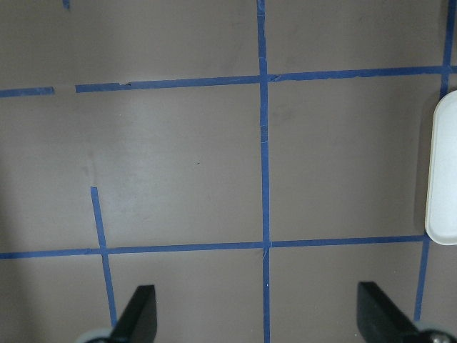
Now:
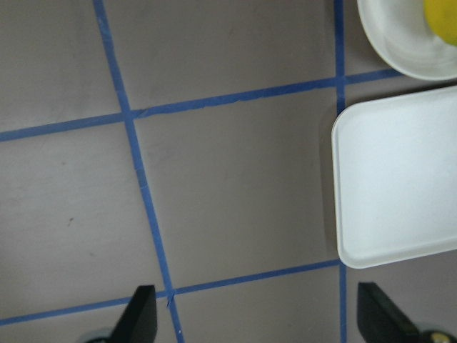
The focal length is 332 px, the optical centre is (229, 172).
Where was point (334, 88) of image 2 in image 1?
[439, 75]
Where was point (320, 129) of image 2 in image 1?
[423, 109]
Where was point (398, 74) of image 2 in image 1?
out of view
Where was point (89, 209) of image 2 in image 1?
[215, 156]
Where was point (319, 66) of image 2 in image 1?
[429, 53]
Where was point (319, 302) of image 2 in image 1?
[398, 277]
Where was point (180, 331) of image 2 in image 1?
[267, 285]
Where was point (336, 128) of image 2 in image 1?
[438, 110]
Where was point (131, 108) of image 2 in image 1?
[268, 73]
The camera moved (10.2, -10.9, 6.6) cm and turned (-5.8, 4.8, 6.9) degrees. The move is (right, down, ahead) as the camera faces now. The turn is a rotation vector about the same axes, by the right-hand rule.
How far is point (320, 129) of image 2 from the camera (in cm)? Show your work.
In image 1: (423, 109)
Lens distortion: small
With the camera's turn undone = (423, 109) rotated by (5.8, -4.8, -6.9) degrees = (381, 56)
Disparity in y = 56 - 129 = -73 px
Pixels from centre = 56 - 172 = -116 px
Depth = (focal length · move down - pixels from centre · move ahead) / disparity = (332 · (-10.9) - (-116) · 6.6) / (-73) = (-3618.8 - (-765.6)) / (-73) = -2853.2 / (-73) = 39.1 cm
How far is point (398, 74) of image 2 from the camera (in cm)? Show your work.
In image 1: out of view, so can't triangulate
Depth by eye ≈ 36.9 cm
